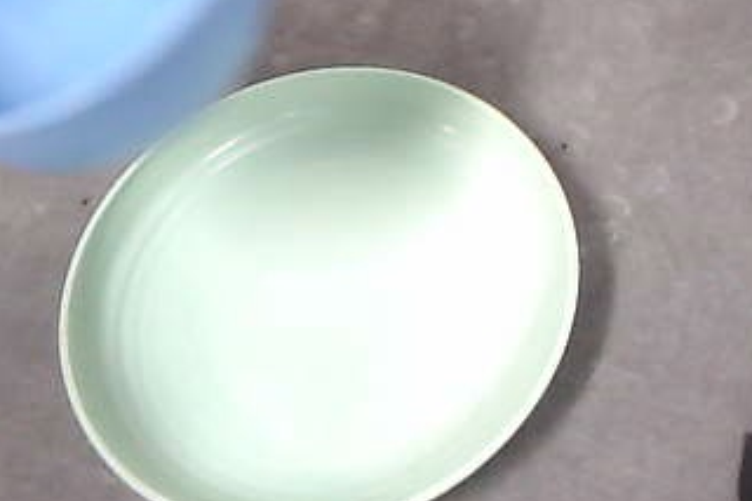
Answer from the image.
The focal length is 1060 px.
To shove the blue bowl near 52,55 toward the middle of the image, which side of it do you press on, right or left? Left.
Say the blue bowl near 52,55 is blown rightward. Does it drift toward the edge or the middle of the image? The middle.
